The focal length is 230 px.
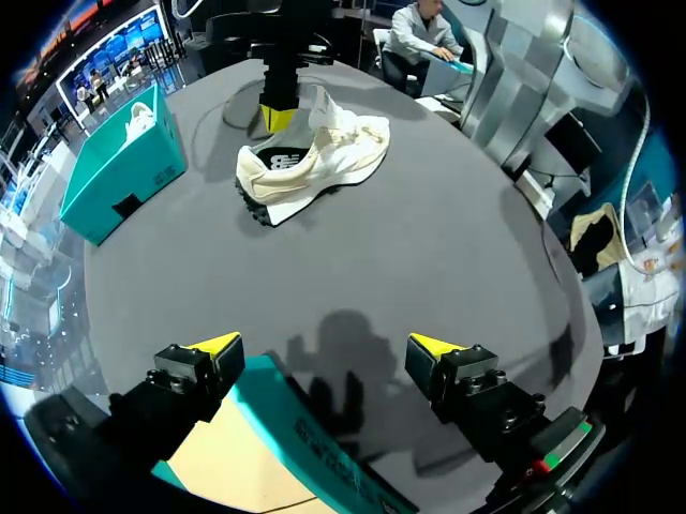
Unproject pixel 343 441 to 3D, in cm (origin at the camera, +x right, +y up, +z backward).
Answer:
(1.0, -23.9, -22.0)

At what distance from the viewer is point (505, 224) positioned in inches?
13.85

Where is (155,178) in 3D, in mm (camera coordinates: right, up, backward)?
(-363, 158, -330)

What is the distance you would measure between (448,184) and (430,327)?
26.6 centimetres

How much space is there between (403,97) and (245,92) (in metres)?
0.458

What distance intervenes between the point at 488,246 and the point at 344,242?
9.96 inches

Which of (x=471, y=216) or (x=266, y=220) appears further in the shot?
(x=471, y=216)

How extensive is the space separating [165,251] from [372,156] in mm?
388

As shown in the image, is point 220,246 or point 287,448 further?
point 220,246

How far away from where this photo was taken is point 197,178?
371 mm

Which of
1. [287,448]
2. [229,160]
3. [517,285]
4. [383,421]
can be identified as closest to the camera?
[287,448]

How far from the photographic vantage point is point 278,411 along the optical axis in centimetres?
15.8

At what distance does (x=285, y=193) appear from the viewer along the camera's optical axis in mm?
296

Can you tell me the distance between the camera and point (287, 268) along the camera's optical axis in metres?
0.309

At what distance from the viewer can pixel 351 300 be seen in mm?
295

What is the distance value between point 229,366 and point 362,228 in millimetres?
283

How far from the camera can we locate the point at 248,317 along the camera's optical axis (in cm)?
28.0

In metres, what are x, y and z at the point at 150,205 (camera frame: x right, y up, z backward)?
(-0.386, 0.107, -0.347)

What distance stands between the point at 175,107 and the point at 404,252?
2.794ft

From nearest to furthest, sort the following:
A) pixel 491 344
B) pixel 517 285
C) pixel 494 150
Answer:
pixel 491 344
pixel 517 285
pixel 494 150

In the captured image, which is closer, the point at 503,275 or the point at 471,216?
the point at 503,275

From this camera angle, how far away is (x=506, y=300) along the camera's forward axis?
0.971 feet

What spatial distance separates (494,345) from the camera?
269 millimetres
